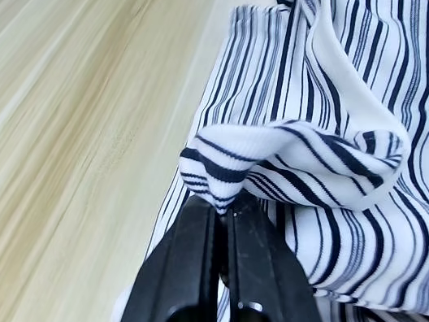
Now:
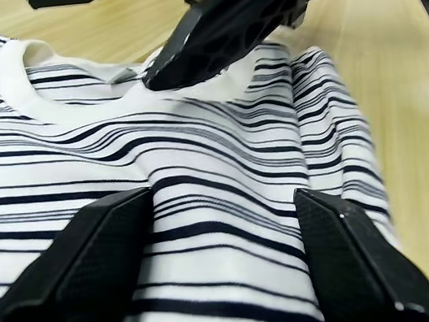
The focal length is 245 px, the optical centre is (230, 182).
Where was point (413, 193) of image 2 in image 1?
out of view
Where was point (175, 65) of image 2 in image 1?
moved
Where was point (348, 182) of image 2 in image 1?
out of view
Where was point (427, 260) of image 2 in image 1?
out of view
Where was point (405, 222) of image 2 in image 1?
out of view
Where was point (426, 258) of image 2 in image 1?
out of view
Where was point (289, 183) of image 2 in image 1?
out of view
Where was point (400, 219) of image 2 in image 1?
out of view
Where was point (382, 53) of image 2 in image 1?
out of view
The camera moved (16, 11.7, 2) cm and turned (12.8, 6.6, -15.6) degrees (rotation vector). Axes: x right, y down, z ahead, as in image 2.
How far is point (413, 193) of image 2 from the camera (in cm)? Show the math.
Same point in image 1: out of view, so can't triangulate
Estimated depth ~ 12.3 cm
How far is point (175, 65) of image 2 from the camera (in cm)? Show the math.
Same point in image 1: it moved, so can't triangulate
Estimated depth ~ 10.5 cm
